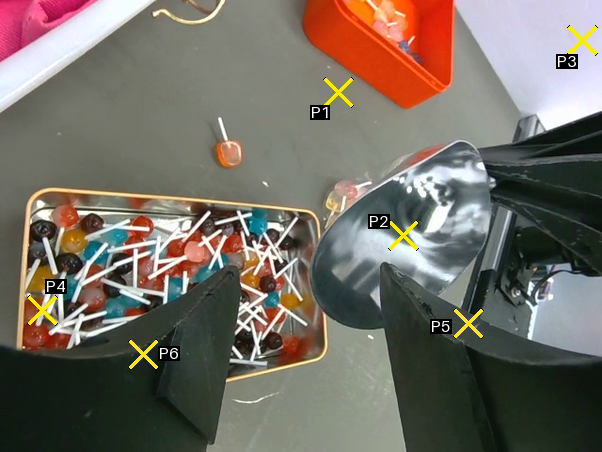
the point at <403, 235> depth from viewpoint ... 17cm
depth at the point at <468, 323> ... 9cm
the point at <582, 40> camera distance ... 60cm
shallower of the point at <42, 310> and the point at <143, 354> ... the point at <143, 354>
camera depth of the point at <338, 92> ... 41cm
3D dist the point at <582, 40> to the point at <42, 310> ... 80cm
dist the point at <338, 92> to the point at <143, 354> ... 39cm
